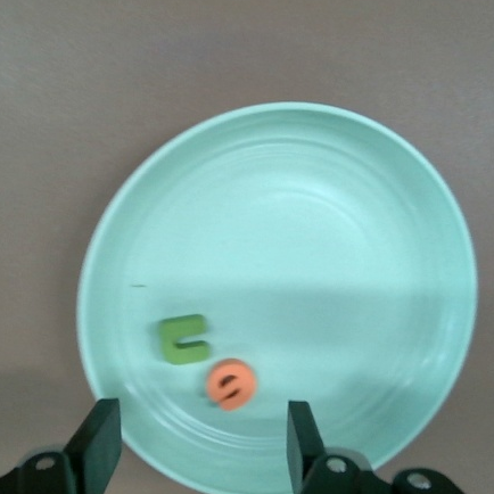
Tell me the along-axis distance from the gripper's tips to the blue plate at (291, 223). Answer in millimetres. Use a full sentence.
Along where the gripper points, the separation between its tips and the blue plate at (291, 223) is 71 millimetres.

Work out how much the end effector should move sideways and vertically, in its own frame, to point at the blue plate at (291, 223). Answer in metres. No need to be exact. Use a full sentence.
The alignment correction needed for the blue plate at (291, 223) in the end effector's frame is 0.04 metres right and 0.07 metres up.

